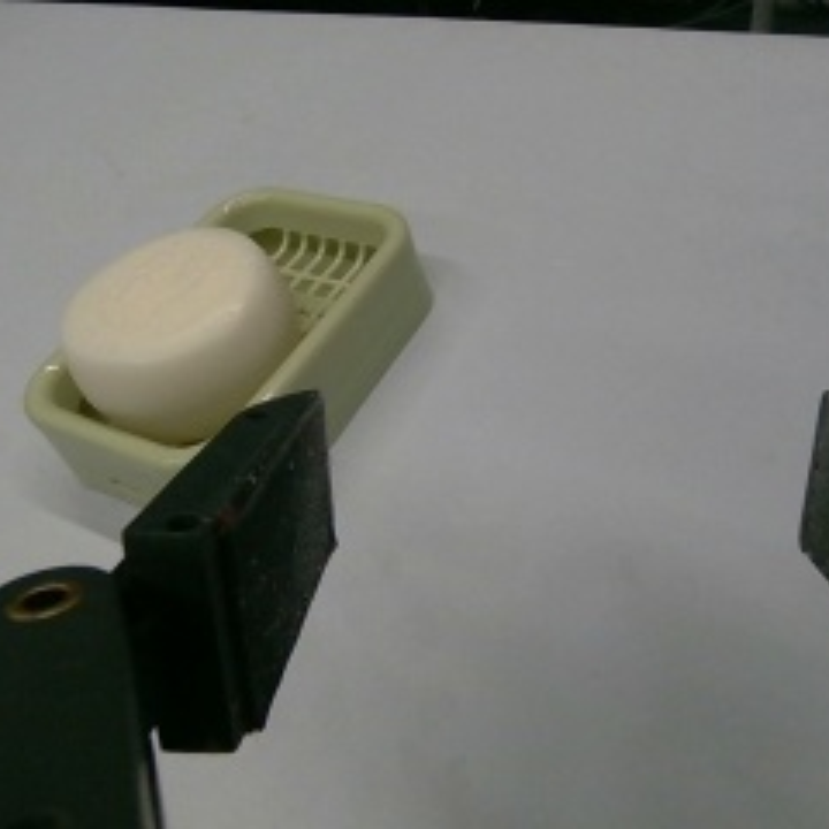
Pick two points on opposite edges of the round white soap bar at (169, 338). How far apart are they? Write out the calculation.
Physical span ≈ 6.4 cm
Edges: (99, 410), (260, 248)
Span in the image = sqrt((260 - 99)^2 + (410 - 248)^2) = 228 px
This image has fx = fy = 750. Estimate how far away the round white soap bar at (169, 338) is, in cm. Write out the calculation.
Distance from the camera = focal length * physical span / span in the image = 750 * 6.4 / 228 = 21.1 cm
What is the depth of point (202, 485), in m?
0.076
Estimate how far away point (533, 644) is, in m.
0.188
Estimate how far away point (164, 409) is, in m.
0.207
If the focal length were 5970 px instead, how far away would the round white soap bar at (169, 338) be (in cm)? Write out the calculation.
Distance from the camera = focal length * physical span / span in the image = 5970 * 6.4 / 228 = 167.6 cm
